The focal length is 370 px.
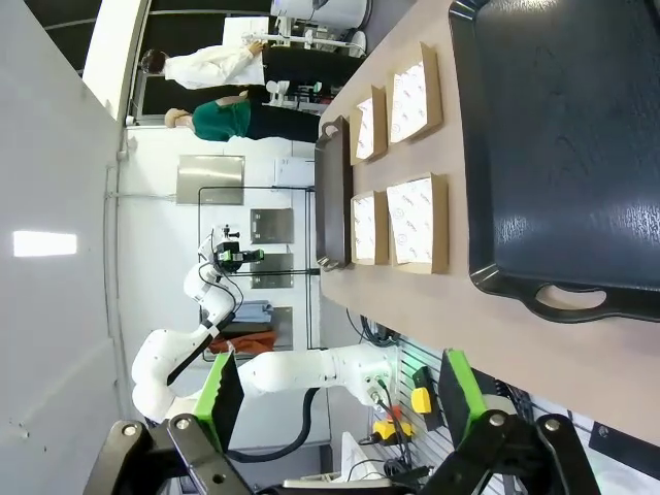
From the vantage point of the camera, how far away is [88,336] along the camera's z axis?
2983 millimetres

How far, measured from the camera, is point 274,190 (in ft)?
14.20

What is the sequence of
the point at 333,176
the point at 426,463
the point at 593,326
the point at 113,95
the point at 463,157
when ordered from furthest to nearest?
the point at 113,95 > the point at 333,176 > the point at 426,463 > the point at 463,157 > the point at 593,326

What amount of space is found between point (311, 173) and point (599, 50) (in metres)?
4.23

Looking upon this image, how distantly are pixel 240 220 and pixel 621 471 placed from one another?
4226 millimetres

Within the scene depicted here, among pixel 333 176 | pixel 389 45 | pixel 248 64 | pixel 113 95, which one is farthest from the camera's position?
pixel 113 95

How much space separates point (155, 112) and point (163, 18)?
144.5 centimetres

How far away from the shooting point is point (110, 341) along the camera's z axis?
3.57 meters

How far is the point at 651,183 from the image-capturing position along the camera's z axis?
212 mm

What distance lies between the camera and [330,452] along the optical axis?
4.42m

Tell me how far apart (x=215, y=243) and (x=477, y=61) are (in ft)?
2.83

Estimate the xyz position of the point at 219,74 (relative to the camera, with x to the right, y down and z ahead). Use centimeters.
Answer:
(-70.3, -109.9, 201.8)

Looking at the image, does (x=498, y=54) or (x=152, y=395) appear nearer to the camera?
(x=498, y=54)

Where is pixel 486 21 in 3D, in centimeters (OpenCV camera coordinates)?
(19.0, -29.5, 38.0)

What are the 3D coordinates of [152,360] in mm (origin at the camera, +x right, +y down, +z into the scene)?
(-516, 294, 943)

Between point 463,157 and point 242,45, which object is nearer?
point 463,157

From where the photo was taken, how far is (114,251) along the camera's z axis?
12.382ft

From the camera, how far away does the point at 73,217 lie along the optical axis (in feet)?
9.07

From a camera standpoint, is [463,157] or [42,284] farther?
[42,284]

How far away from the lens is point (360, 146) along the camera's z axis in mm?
796

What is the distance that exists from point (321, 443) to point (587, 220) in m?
4.81

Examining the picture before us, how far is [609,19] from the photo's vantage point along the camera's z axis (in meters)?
0.21

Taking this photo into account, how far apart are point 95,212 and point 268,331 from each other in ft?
7.44
